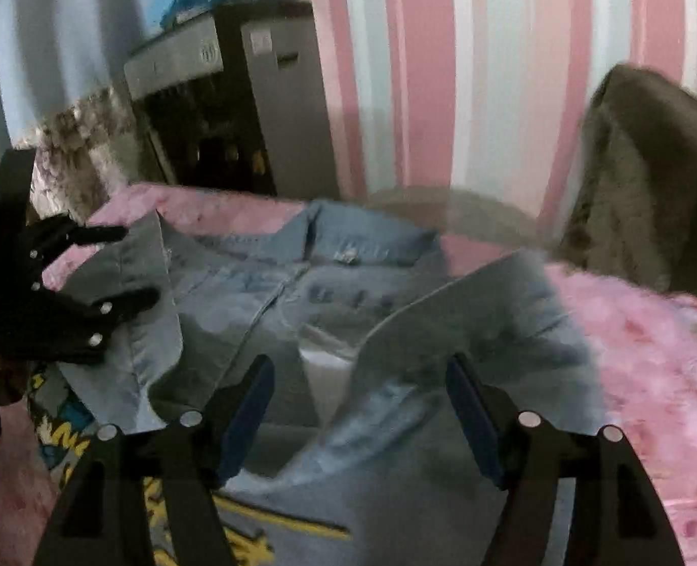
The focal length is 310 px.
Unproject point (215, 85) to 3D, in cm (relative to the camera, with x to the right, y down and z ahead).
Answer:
(-24.5, -35.4, 44.2)

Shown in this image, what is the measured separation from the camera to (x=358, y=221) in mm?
271

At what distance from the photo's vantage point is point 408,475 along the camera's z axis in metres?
0.138

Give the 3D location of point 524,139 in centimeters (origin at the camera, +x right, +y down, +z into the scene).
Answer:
(38.0, -31.1, 54.6)

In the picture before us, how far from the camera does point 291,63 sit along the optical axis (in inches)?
20.98

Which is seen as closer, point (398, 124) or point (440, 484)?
point (440, 484)

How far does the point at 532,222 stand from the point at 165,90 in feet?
2.933

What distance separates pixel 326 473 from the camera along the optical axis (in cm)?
14.5

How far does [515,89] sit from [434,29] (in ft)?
0.684

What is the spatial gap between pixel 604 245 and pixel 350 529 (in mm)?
582

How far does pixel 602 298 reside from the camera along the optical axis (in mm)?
202

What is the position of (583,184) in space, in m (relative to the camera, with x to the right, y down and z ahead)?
(0.528, -0.219, 0.529)

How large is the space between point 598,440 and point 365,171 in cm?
83.2

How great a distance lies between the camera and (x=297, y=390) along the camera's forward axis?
0.183 meters

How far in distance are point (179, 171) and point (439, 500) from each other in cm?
82.5

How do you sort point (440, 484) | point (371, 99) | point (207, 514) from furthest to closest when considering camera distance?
point (371, 99)
point (440, 484)
point (207, 514)

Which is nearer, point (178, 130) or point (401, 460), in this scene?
point (401, 460)

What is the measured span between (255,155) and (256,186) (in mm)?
71

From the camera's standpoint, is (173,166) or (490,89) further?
(173,166)

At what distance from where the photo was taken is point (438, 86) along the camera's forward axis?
0.557 m

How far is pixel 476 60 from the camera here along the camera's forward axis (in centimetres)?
47.4

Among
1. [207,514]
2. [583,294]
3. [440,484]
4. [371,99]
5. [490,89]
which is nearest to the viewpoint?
[207,514]

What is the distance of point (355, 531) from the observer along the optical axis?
0.121 metres
